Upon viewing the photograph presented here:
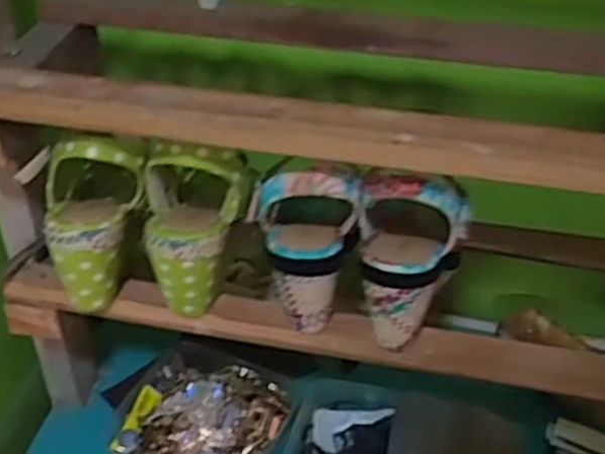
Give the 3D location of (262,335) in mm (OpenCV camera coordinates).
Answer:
(-33, 90, 637)

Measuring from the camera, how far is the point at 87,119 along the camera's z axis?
540 mm

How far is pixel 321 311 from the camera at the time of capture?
0.608 metres

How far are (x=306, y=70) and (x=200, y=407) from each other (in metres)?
0.373

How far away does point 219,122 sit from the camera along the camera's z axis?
1.724 ft

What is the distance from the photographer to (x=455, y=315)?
1004 mm

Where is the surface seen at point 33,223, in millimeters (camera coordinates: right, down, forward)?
(-250, -3, 716)

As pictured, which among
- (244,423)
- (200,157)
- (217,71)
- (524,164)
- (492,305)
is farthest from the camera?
(492,305)

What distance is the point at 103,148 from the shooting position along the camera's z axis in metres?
0.583

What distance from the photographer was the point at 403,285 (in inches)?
21.87

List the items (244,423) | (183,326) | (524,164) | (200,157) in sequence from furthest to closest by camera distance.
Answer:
1. (244,423)
2. (183,326)
3. (200,157)
4. (524,164)

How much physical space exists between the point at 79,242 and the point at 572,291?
62.9cm

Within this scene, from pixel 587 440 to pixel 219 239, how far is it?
462mm

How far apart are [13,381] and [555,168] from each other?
61.7 centimetres

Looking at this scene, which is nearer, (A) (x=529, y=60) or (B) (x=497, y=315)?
(A) (x=529, y=60)

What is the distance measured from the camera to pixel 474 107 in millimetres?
856

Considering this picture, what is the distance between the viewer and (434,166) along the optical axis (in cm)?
50.1

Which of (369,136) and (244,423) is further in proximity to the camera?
(244,423)

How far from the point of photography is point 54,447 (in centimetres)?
83.5

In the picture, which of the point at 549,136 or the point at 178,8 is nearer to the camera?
the point at 549,136

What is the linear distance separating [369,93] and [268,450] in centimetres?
39.6

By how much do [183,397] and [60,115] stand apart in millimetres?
357

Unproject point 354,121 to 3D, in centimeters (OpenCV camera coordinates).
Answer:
(3.5, -7.1, 51.8)
